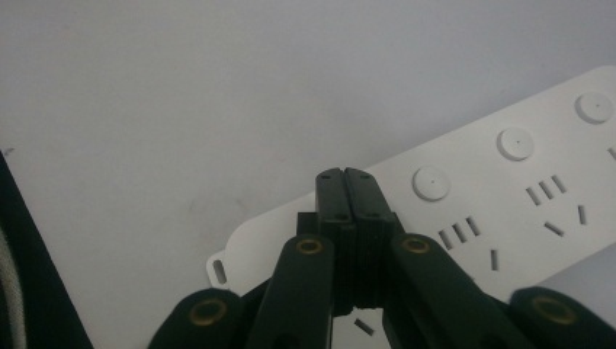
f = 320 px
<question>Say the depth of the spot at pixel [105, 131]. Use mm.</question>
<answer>approx. 169 mm</answer>
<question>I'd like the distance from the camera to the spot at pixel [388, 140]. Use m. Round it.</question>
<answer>approx. 0.17 m</answer>
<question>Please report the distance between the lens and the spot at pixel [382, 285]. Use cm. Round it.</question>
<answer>approx. 7 cm</answer>
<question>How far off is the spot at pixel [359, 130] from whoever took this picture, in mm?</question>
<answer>approx. 172 mm</answer>
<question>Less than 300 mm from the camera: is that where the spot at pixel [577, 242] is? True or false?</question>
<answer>true</answer>
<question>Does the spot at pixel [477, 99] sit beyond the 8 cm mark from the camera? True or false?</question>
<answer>true</answer>
